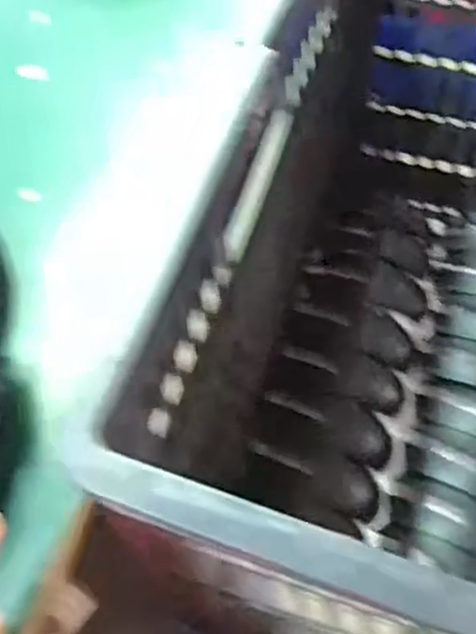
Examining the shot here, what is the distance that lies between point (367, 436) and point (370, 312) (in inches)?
4.54

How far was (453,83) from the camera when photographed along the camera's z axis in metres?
0.622

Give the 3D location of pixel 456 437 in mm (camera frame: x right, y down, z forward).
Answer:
(185, 100, 619)

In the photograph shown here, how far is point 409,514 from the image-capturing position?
0.609m

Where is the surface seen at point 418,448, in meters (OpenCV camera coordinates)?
(0.156, 0.111, 0.632)

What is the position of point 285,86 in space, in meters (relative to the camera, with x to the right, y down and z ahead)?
(0.034, -0.164, 0.501)

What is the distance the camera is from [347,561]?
273mm

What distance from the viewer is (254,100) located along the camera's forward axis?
0.392 meters

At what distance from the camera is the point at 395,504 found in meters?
0.618

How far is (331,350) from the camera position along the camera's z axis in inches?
26.55

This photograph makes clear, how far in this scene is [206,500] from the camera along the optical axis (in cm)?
28.5

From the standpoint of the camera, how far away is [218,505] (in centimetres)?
28.3

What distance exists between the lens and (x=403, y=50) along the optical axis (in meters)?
0.608
